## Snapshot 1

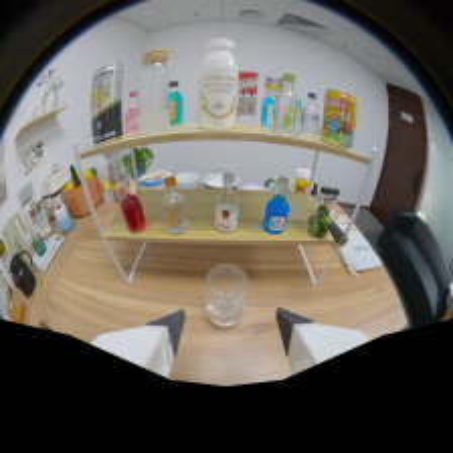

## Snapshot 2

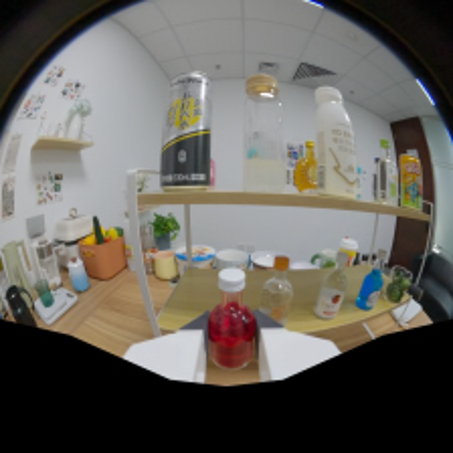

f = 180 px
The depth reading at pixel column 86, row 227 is 2.0ft.
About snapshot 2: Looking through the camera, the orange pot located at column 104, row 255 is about 1.7ft away.
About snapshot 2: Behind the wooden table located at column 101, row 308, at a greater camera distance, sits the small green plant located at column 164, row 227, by 3.2ft.
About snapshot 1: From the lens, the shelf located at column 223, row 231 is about 1.0ft away.
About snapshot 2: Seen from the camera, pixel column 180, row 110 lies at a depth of 0.5ft.
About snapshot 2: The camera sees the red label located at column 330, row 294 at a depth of 0.6ft.
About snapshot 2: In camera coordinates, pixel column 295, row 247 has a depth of 6.7ft.
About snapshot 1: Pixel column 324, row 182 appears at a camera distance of 7.0ft.
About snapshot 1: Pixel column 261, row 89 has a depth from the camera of 4.8ft.
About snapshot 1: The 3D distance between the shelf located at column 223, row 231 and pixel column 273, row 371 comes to 0.9ft.
